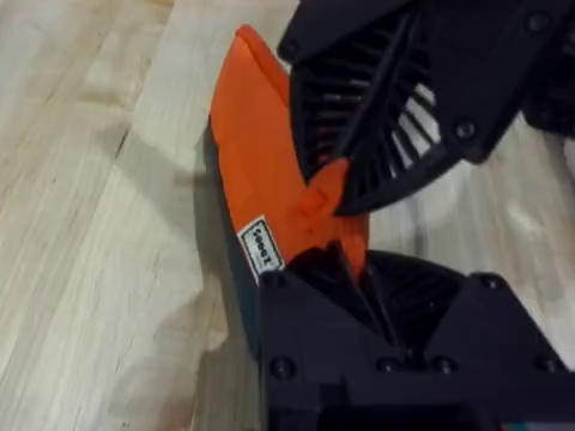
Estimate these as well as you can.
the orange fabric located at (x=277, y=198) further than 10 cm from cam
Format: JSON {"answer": true}
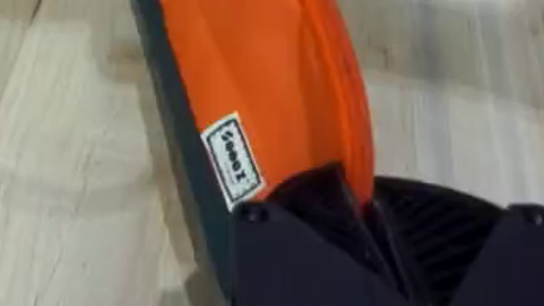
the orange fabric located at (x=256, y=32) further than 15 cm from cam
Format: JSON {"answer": true}
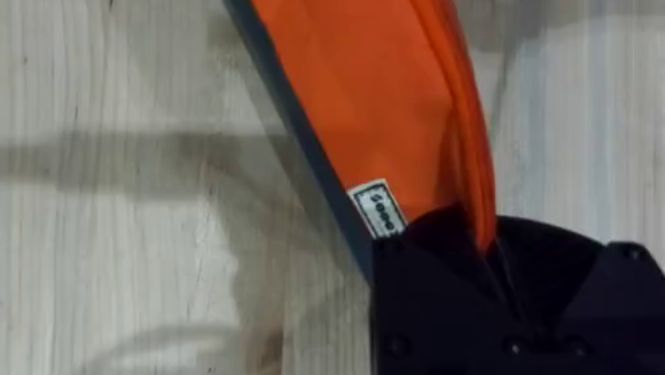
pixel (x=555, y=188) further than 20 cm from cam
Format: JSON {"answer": true}
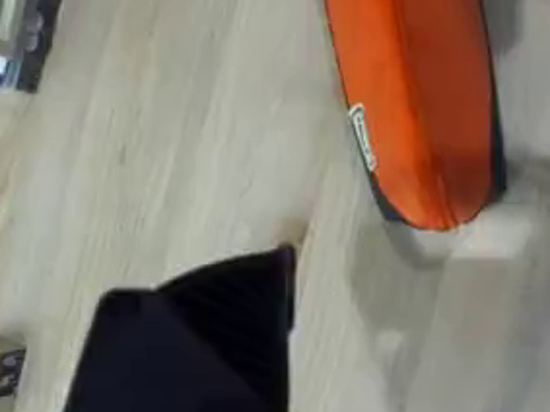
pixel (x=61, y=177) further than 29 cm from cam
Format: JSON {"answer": true}
